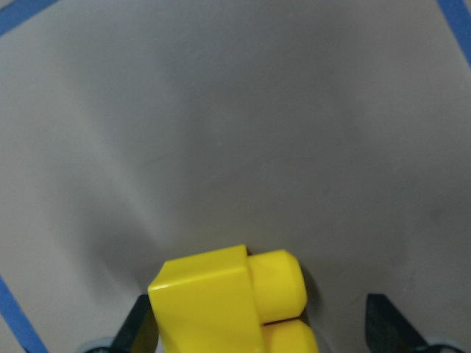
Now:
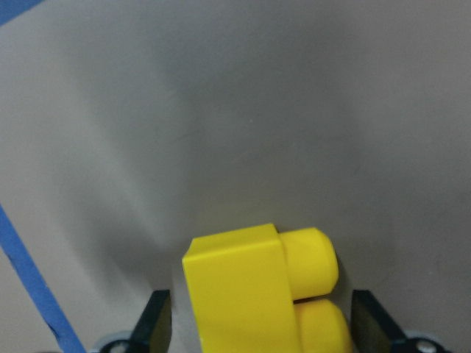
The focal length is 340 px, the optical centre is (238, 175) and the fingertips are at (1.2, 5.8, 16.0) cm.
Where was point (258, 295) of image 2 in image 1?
[225, 320]
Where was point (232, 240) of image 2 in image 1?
[201, 263]
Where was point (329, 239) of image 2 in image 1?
[297, 261]
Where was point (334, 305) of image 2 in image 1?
[306, 327]
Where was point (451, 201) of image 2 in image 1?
[423, 218]
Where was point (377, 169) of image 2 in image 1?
[347, 188]
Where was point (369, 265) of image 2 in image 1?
[342, 283]
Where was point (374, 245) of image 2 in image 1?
[347, 264]
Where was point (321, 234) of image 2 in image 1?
[290, 256]
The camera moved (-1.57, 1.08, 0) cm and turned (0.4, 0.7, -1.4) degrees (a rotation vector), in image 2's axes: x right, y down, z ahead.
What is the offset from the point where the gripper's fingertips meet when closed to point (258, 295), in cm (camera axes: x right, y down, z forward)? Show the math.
Match in image 1: (225, 320)
Lens distortion: small
With the camera's turn undone = (225, 320) rotated by (-0.4, -0.7, 1.4) degrees = (217, 322)
Parallax in x = 217 − 258 = -41 px
Pixels from centre = 217 − 238 = -21 px
Depth = (focal length × move right − pixels from centre × move ahead) / parallax = (340 × (-1.57) − (-21) × 0) / (-41) = (-533.8 − 0) / (-41) = -533.8 / (-41) = 13.0 cm
Right of the camera = (x − centre x) × depth / focal length = (258 − 238) × 13.0 / 340 = 0.8 cm
Down from the camera = (y − centre y) × depth / focal length = (295 − 175) × 13.0 / 340 = 4.6 cm
From the fingertips = (right, down, depth) − fingertips = (0.8, 4.6, 13.0) − (1.2, 5.8, 16.0) = (-0.4, -1.2, -3.0) cm
If I closed now, would that point be between the fingertips? maybe
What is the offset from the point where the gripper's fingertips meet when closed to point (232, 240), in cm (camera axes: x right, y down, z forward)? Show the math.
Match in image 1: (201, 263)
Lens distortion: small
With the camera's turn undone = (201, 263) rotated by (-0.4, -0.7, 1.4) degrees = (195, 265)
Parallax in x = 195 − 232 = -37 px
Pixels from centre = 195 − 238 = -43 px
Depth = (focal length × move right − pixels from centre × move ahead) / parallax = (340 × (-1.57) − (-43) × 0) / (-37) = (-533.8 − 0) / (-37) = -533.8 / (-37) = 14.4 cm
Right of the camera = (x − centre x) × depth / focal length = (232 − 238) × 14.4 / 340 = -0.3 cm
Down from the camera = (y − centre y) × depth / focal length = (240 − 175) × 14.4 / 340 = 2.8 cm
From the fingertips = (right, down, depth) − fingertips = (-0.3, 2.8, 14.4) − (1.2, 5.8, 16.0) = (-1.5, -3.0, -1.6) cm
If I closed now, would that point be between the fingertips? no
